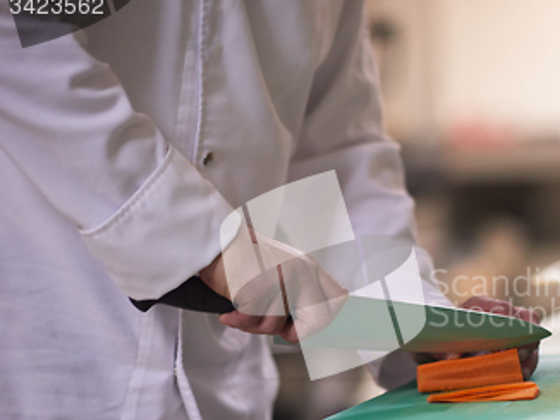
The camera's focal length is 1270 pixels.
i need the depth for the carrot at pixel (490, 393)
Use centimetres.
114.6 cm
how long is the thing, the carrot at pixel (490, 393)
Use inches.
4.0 in
